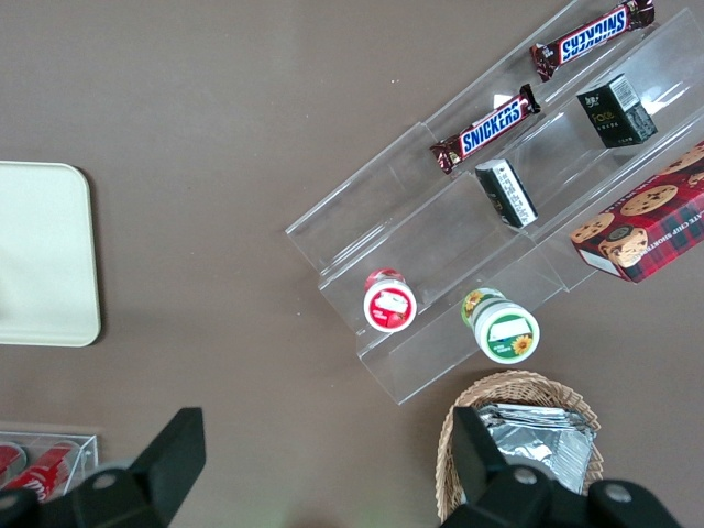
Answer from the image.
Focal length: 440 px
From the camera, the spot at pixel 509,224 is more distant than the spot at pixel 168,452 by 15.4 in.
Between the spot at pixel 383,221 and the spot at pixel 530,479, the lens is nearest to the spot at pixel 530,479.
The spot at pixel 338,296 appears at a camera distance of 21.6 in.
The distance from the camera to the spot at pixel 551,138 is 22.6 in.
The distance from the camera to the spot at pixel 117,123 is 22.5 in.
